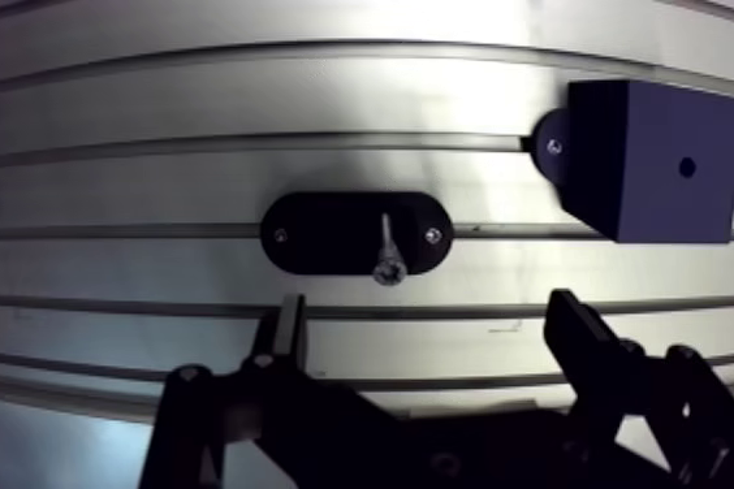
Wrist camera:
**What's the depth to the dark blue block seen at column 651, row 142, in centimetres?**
The depth is 18.8 centimetres.

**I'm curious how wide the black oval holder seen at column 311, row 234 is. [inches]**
I'd estimate 1.7 inches.

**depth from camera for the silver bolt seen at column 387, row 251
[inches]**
Depth: 9.2 inches.

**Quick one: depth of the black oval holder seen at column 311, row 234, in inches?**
10.1 inches.

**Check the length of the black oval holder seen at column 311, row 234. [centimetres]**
My estimate is 10.4 centimetres.

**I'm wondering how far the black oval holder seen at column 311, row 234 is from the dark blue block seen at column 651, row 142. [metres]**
Close to 0.173 metres.

